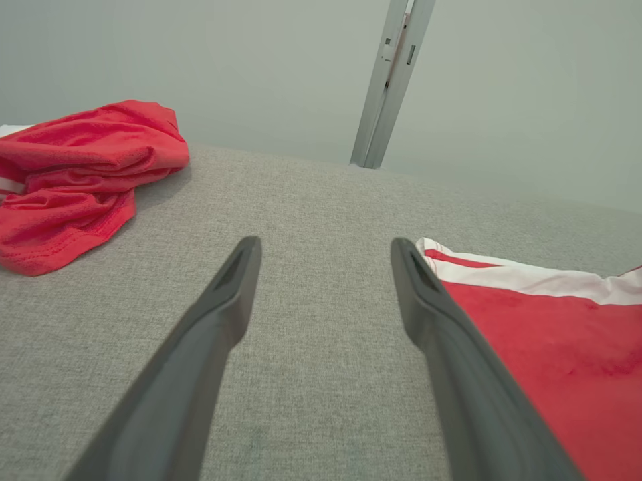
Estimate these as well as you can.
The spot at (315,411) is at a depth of 17.7 centimetres.
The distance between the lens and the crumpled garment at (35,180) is 22.3 centimetres.
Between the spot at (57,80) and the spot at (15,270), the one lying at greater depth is the spot at (57,80).
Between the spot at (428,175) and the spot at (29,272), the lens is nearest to the spot at (29,272).
